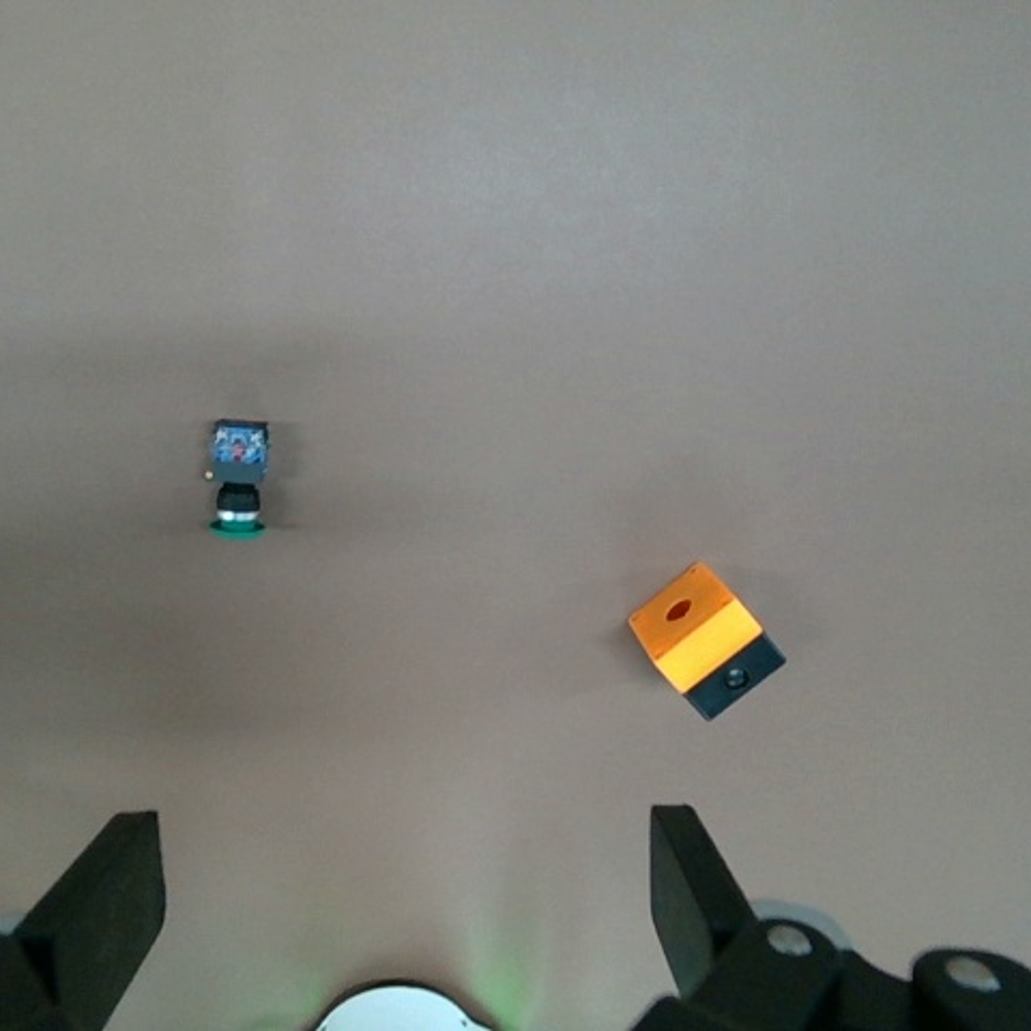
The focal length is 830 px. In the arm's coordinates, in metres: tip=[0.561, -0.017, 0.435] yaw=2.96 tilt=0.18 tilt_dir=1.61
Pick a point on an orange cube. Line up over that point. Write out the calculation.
Orange cube: at (699, 636)
Where the gripper would land: (414, 425)
Gap right in the picture ≈ 0.191 m
Gap up in the picture ≈ -0.137 m
Picture right, in the arm's axes = (cos(yaw), sin(yaw)) = (cos(2.96), sin(2.96)) = (-0.984, 0.181)
Picture up, in the arm's axes = (-sin(yaw), cos(yaw)) = (-0.181, -0.984)
Move = gap right · picture right + gap up · picture up = 0.191 · (-0.984, 0.181) + (-0.137) · (-0.181, -0.984) = (-0.163, 0.169) m
Goal = tip + move = (0.561, -0.017) + (-0.163, 0.169) = (0.398, 0.152) m
Distance to move = √((-0.163)² + 0.169²) = 0.235 m
Lined up already (within 0.02 m)? 0.235 ≥ 0.02, so no
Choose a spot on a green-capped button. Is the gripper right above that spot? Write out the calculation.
Green-capped button: at (237, 480)
Where the gripper would land: (414, 425)
Gap right in the picture ≈ -0.121 m
Gap up in the picture ≈ -0.029 m
Picture right, in the arm's axes = (cos(yaw), sin(yaw)) = (cos(2.96), sin(2.96)) = (-0.984, 0.181)
Picture up, in the arm's axes = (-sin(yaw), cos(yaw)) = (-0.181, -0.984)
Move = gap right · picture right + gap up · picture up = -0.121 · (-0.984, 0.181) + (-0.029) · (-0.181, -0.984) = (0.124, 0.007) m
Goal = tip + move = (0.561, -0.017) + (0.124, 0.007) = (0.685, -0.010) m
Distance to move = √(0.124² + 0.007²) = 0.124 m
Lined up (within 0.02 m)? 0.124 ≥ 0.02, so no
